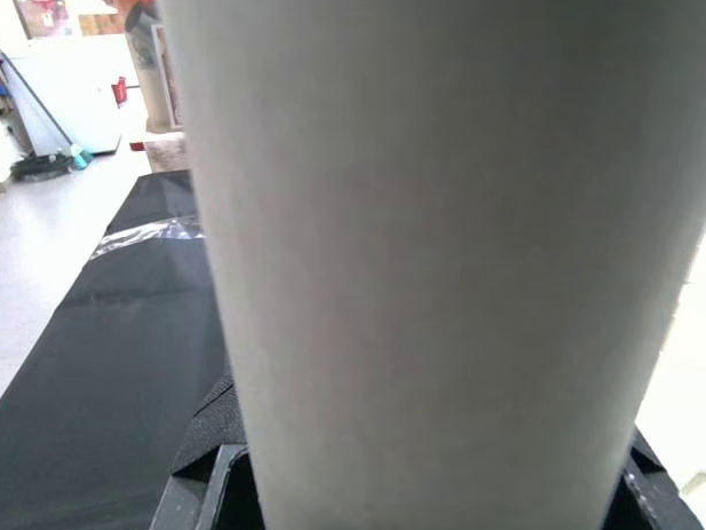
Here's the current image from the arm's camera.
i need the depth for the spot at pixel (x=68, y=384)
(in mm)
294 millimetres

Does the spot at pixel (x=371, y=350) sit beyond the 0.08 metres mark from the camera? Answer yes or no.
No

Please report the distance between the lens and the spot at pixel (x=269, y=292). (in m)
0.046 metres

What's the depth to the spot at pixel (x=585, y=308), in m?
0.042 metres

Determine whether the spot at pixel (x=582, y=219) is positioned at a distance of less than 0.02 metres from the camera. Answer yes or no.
No

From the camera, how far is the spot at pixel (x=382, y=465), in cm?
5.1 centimetres

